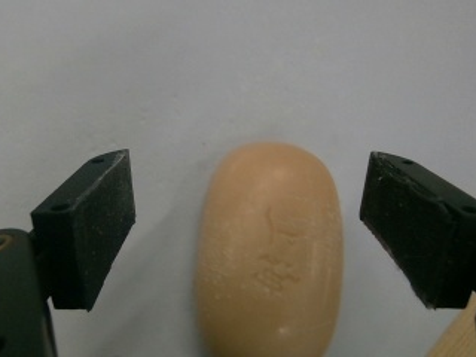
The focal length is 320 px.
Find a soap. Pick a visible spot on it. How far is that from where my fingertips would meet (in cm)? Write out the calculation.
Where the fingertips would meet: pixel (242, 164), depth ≈ 10.8 cm
Soap: pixel (269, 255), depth ≈ 11.5 cm
Forward = object depth - fingertip depth = 11.5 - 10.8 = 0.7 cm
Right of the fingertips ≈ 1.0 cm
Down from the fingertips ≈ 3.2 cm
Distance = √(forward² + right² + down²) = √(0.7² + 1.0² + 3.2²) = 3.4 cm
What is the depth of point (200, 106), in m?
0.159
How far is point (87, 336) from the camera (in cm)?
13.1
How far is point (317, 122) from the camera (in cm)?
16.2
